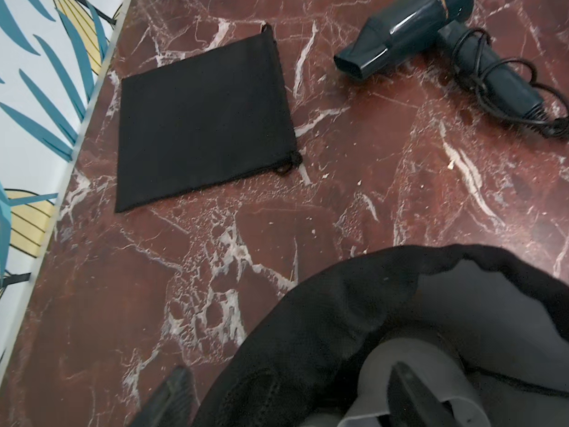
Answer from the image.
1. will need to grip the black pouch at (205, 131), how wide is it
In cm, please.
The black pouch at (205, 131) measures 24.5 cm across.
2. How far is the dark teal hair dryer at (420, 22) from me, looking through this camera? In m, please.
The camera is separated from the dark teal hair dryer at (420, 22) by 0.352 m.
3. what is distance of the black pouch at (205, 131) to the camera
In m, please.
Looking through the camera, the black pouch at (205, 131) is about 0.418 m away.
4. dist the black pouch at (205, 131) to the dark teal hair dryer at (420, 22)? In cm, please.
The estimated distance from the dark teal hair dryer at (420, 22) to the black pouch at (205, 131) is 28.9 cm.
